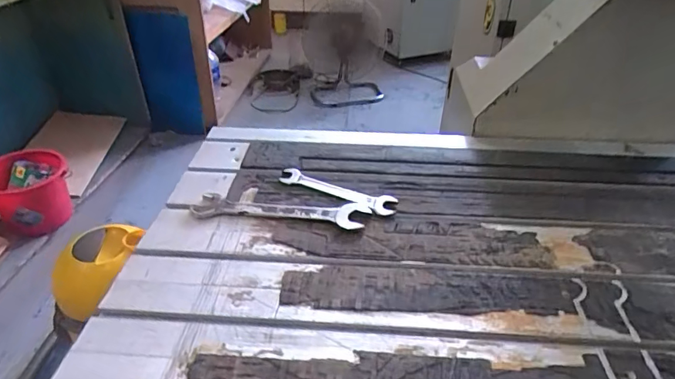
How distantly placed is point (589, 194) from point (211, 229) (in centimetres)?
57.8

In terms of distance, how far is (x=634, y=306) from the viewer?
0.528m

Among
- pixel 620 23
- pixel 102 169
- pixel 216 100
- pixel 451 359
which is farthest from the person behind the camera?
pixel 216 100

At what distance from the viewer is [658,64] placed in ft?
2.770

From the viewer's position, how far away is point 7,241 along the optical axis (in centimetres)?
163.1

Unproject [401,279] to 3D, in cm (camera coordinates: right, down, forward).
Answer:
(7.9, 11.1, 56.1)

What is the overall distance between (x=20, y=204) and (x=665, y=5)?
1914 millimetres

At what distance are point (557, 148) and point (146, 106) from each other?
80.98 inches

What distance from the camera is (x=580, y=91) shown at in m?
0.829

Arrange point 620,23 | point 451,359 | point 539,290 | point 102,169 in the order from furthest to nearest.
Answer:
point 102,169
point 620,23
point 539,290
point 451,359

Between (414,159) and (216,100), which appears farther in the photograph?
(216,100)

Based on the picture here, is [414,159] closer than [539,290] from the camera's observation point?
No

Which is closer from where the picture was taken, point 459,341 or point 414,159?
point 459,341

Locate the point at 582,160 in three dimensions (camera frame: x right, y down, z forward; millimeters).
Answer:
(428, -51, 799)

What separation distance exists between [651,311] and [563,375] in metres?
0.156

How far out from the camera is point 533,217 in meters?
0.664

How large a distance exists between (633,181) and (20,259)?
1833 mm

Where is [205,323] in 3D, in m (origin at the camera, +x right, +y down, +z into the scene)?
(-0.146, 0.148, 0.507)

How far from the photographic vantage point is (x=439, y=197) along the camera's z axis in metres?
0.707

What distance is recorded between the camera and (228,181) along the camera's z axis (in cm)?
74.9

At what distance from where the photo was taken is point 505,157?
0.798m

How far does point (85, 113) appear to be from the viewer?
226.3 centimetres

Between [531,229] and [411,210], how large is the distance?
0.554 feet
